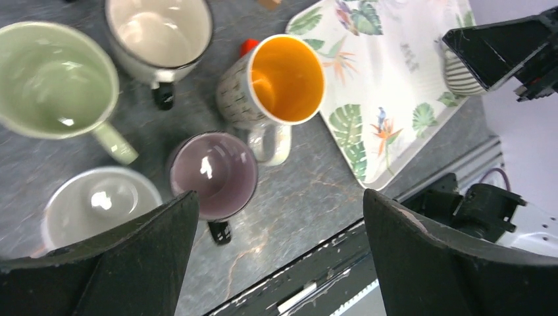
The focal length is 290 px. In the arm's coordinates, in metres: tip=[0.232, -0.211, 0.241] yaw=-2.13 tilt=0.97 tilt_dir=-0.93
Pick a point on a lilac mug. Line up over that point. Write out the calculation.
Lilac mug: pixel (212, 161)
Where the gripper would land: (196, 173)
Offset right in the image ~ 0.019 m
Offset up in the image ~ 0.014 m
Image right, in the arm's axes = (cos(yaw), sin(yaw)) = (cos(-2.13), sin(-2.13)) = (-0.531, -0.848)
Image up, in the arm's axes = (-sin(yaw), cos(yaw)) = (0.848, -0.531)
Move = offset right * image right + offset up * image up = 0.019 * (-0.531, -0.848) + 0.014 * (0.848, -0.531) = (0.002, -0.024) m
Target = tip + move = (0.232, -0.211) + (0.002, -0.024) = (0.234, -0.235) m
Distance to move = sqrt(0.002**2 + (-0.024)**2) = 0.024 m
Lined up before moving (within 0.02 m)? 0.024 >= 0.02, so no
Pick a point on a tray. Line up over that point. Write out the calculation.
Tray: pixel (390, 103)
Where the gripper would land: (196, 173)
Offset right in the image ~ 0.333 m
Offset up in the image ~ 0.111 m
Image right, in the arm's axes = (cos(yaw), sin(yaw)) = (cos(-2.13), sin(-2.13)) = (-0.531, -0.848)
Image up, in the arm's axes = (-sin(yaw), cos(yaw)) = (0.848, -0.531)
Move = offset right * image right + offset up * image up = 0.333 * (-0.531, -0.848) + 0.111 * (0.848, -0.531) = (-0.083, -0.341) m
Target = tip + move = (0.232, -0.211) + (-0.083, -0.341) = (0.149, -0.552) m
Distance to move = sqrt((-0.083)**2 + (-0.341)**2) = 0.351 m
Lined up before moving (within 0.02 m)? 0.351 >= 0.02, so no
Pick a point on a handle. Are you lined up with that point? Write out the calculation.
Handle: pixel (107, 135)
Where the gripper would land: (196, 173)
Offset right in the image ~ -0.088 m
Offset up in the image ~ 0.039 m
Image right, in the arm's axes = (cos(yaw), sin(yaw)) = (cos(-2.13), sin(-2.13)) = (-0.531, -0.848)
Image up, in the arm's axes = (-sin(yaw), cos(yaw)) = (0.848, -0.531)
Move = offset right * image right + offset up * image up = -0.088 * (-0.531, -0.848) + 0.039 * (0.848, -0.531) = (0.080, 0.054) m
Target = tip + move = (0.232, -0.211) + (0.080, 0.054) = (0.312, -0.157) m
Distance to move = sqrt(0.080**2 + 0.054**2) = 0.097 m
Lined up (within 0.02 m)? 0.097 >= 0.02, so no
